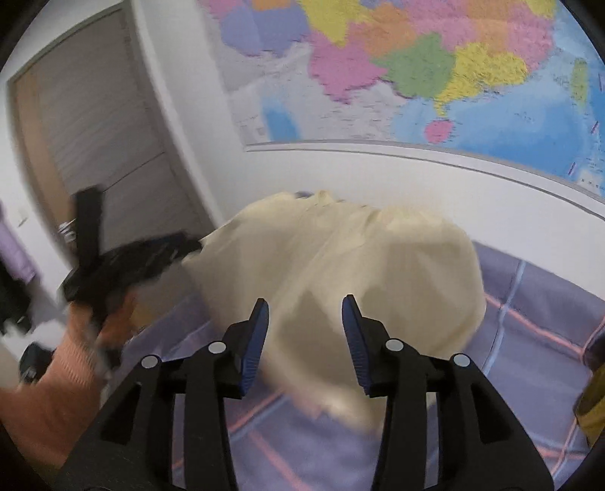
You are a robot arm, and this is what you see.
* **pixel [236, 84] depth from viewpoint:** 42.4 centimetres.
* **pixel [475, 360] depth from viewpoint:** 16.4 centimetres.
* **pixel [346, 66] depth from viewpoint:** 22.8 centimetres.
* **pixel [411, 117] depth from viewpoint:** 21.7 centimetres.
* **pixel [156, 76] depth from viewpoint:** 79.2 centimetres.
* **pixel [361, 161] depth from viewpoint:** 32.5 centimetres.
